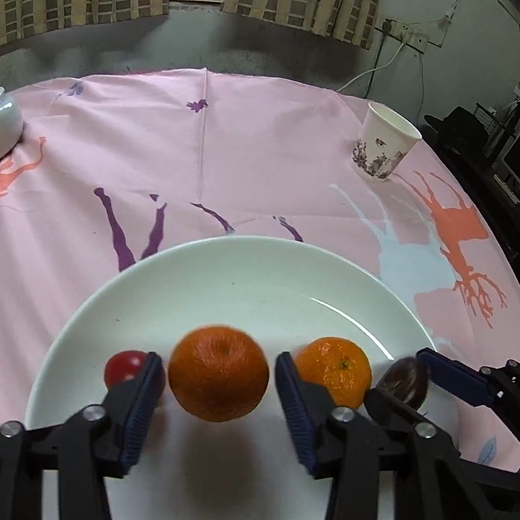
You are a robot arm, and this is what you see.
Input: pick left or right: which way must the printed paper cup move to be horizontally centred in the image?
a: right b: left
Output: b
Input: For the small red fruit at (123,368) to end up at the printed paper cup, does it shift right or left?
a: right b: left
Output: a
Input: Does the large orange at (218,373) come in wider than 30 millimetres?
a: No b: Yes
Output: b
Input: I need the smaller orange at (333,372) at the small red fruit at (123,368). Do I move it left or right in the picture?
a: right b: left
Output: b
